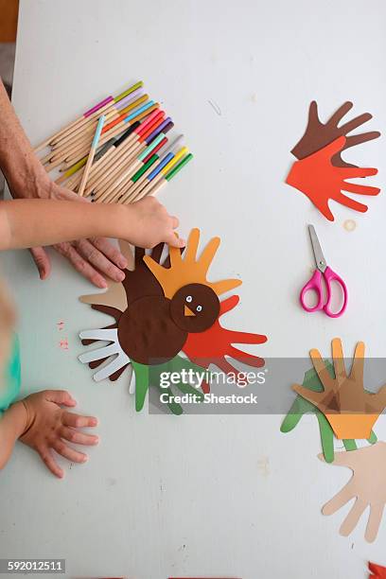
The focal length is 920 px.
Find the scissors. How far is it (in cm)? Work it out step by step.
Location: (318, 281)
Opposite edges: (312, 225), (330, 317)
Apparent span = sqrt((330 - 312)^2 + (317 - 225)^2) = 94 px
Actual span ≈ 12.3 cm
Depth = focal length * actual span / apparent span = 920 * 12.3 / 94 = 120.4 cm
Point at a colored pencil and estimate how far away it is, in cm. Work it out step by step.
Location: (89, 114)
Opposite edges: (35, 149), (141, 81)
Apparent span = sqrt((141 - 35)^2 + (149 - 81)^2) = 126 px
Actual span ≈ 18.0 cm
Depth = focal length * actual span / apparent span = 920 * 18.0 / 126 = 131.4 cm
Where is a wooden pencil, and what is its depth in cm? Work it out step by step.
Location: (91, 155)
Opposite edges: (79, 196), (103, 114)
Apparent span = sqrt((103 - 79)^2 + (196 - 114)^2) = 85 px
Actual span ≈ 11.8 cm
Depth = focal length * actual span / apparent span = 920 * 11.8 / 85 = 127.7 cm
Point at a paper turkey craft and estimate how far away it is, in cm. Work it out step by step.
Location: (165, 320)
Opposite edges: (81, 361), (238, 280)
Apparent span = sqrt((238 - 81)^2 + (361 - 280)^2) = 177 px
Actual span ≈ 23.0 cm
Depth = focal length * actual span / apparent span = 920 * 23.0 / 177 = 119.5 cm
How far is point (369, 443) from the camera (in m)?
1.130
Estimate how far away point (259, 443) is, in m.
1.135
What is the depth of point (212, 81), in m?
1.321
